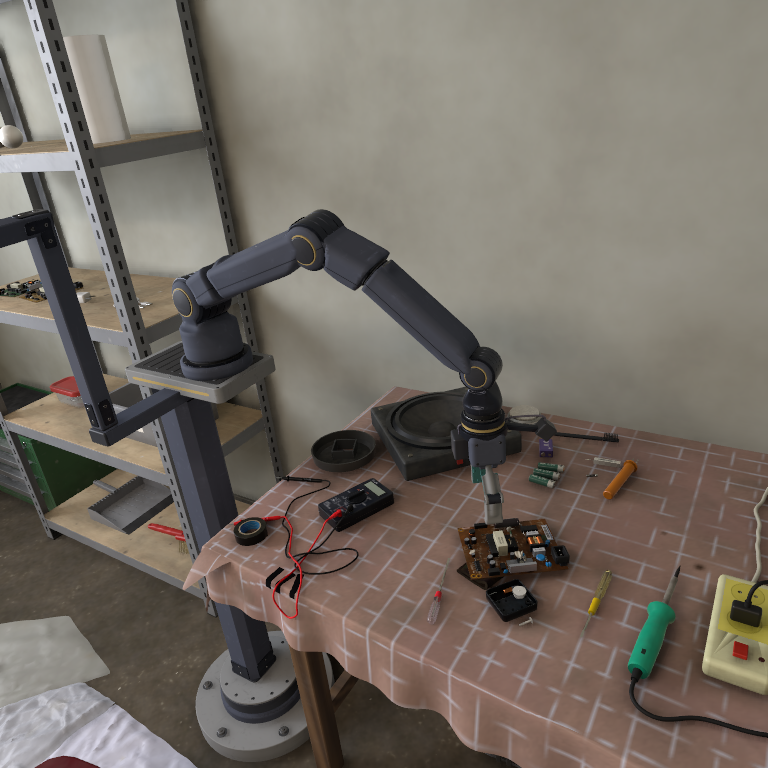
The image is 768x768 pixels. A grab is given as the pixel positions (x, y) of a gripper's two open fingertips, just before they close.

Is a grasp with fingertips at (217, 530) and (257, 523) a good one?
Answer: No

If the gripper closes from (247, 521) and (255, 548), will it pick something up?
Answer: Yes

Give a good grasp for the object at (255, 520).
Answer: [[229, 540], [272, 528]]

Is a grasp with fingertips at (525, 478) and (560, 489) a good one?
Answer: Yes

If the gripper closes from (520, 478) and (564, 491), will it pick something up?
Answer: Yes

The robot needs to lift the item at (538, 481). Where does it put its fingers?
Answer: [[525, 478], [560, 490]]

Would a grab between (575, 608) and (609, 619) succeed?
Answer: Yes

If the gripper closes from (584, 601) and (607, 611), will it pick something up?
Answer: Yes

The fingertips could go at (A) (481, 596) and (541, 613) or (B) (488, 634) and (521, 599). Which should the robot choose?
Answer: A

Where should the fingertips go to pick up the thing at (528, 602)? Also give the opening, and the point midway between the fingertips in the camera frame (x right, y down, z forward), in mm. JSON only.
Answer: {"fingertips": [[487, 612], [535, 593]], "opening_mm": 81, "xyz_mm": [186, 320, 917]}

